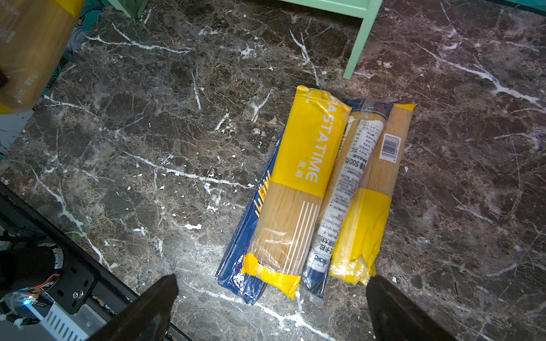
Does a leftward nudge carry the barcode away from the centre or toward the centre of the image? Toward the centre.
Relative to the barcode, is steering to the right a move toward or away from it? Toward.
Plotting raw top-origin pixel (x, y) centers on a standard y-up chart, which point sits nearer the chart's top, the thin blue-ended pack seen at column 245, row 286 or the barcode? The thin blue-ended pack.
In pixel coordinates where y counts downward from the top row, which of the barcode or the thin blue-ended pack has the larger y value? The thin blue-ended pack.
